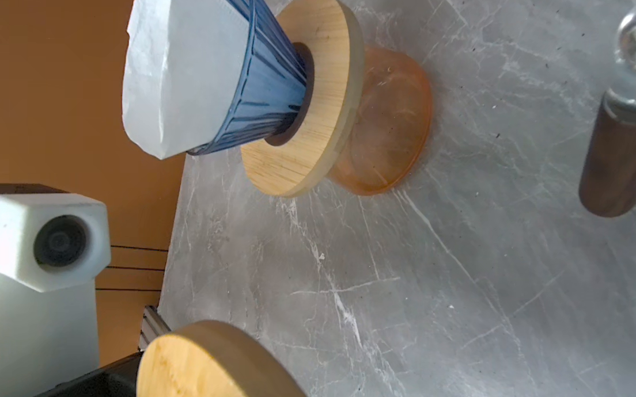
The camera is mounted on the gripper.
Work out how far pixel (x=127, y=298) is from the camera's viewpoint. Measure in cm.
About 69.5 centimeters from the camera.
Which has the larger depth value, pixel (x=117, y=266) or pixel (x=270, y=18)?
Pixel (x=117, y=266), I'd say.
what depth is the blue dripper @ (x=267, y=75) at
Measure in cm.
20.4 centimeters, roughly.
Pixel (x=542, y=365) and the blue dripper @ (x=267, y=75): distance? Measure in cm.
That's roughly 20.4 centimeters.
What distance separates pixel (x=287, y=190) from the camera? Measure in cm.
Around 23.6 centimeters.
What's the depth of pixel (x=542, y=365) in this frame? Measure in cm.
It's roughly 19.9 centimeters from the lens.
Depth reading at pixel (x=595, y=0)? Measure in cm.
Somewhere near 21.4 centimeters.
